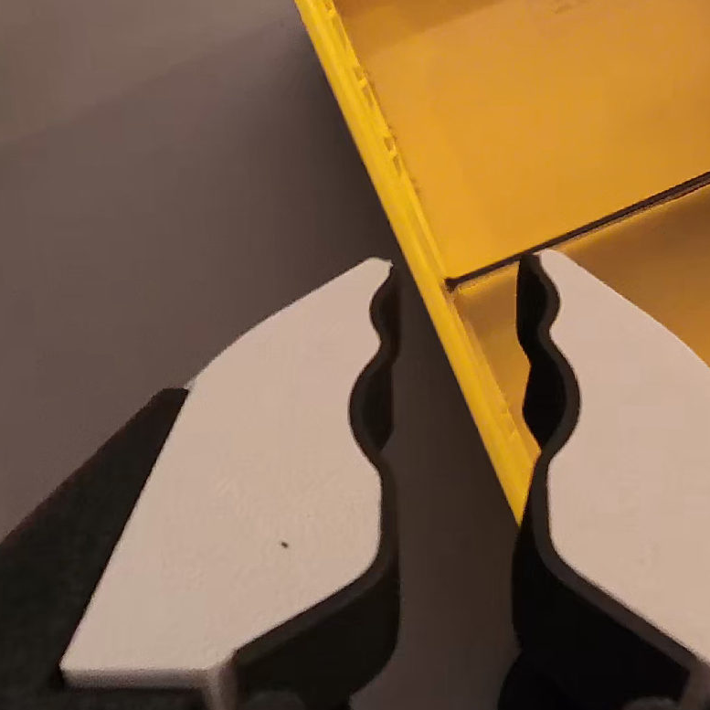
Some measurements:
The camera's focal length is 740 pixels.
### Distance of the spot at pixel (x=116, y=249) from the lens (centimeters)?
approx. 31.1 centimeters

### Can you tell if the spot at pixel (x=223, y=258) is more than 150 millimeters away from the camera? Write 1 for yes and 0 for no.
1

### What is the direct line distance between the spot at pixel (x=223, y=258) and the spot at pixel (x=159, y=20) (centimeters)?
approx. 9.9 centimeters

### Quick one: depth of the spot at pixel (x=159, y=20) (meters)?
approx. 0.305 meters

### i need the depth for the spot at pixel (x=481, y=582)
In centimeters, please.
approx. 29.6 centimeters

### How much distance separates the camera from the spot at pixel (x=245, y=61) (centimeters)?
approx. 30.1 centimeters

